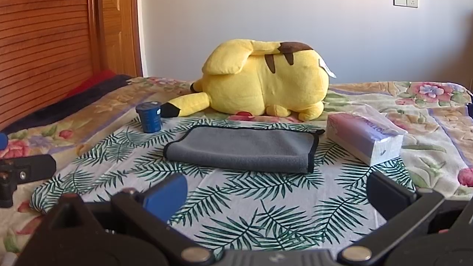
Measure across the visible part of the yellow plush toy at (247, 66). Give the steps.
Actual span ≈ 21.1 cm
Edge pixels: (246, 111), (248, 40)
Apparent span = √((248 - 246)² + (111 - 40)²) = 71 px
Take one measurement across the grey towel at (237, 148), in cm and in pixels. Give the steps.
Actual span ≈ 29.2 cm
Edge pixels: (166, 146), (315, 151)
Apparent span = √((315 - 166)² + (151 - 146)²) = 149 px
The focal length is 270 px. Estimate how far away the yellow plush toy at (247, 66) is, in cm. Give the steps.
Distance from the camera = focal length · actual span / apparent span = 270 · 21.1 / 71 = 80.2 cm
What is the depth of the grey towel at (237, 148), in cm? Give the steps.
Distance from the camera = focal length · actual span / apparent span = 270 · 29.2 / 149 = 52.9 cm
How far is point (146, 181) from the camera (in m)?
0.428
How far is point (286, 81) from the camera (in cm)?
76.3
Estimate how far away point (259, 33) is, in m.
1.755
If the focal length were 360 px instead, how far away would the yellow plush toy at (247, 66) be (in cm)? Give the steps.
Distance from the camera = focal length · actual span / apparent span = 360 · 21.1 / 71 = 107.0 cm
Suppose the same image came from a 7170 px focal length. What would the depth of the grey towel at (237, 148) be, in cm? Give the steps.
Distance from the camera = focal length · actual span / apparent span = 7170 · 29.2 / 149 = 1405.1 cm
